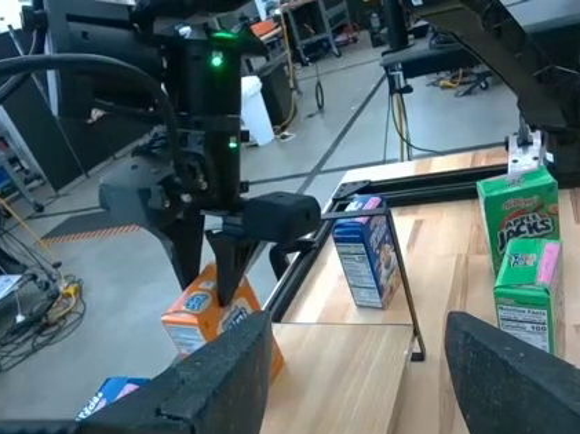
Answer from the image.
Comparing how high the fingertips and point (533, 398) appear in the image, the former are higher.
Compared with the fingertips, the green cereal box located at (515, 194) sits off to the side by 19cm right.
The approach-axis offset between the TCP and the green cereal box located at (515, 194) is 35cm.
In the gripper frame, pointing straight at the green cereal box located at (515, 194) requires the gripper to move down.
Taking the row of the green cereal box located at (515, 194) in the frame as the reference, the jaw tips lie below it.
